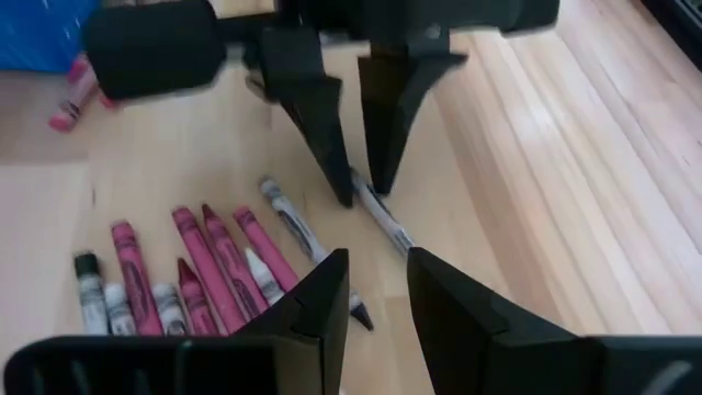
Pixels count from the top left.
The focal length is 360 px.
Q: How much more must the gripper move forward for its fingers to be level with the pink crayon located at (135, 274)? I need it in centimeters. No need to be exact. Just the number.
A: 3
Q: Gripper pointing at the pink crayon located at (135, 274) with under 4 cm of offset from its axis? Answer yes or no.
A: No
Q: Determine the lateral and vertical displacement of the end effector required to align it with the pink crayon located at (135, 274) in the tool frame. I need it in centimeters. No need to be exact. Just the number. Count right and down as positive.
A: -10, 3
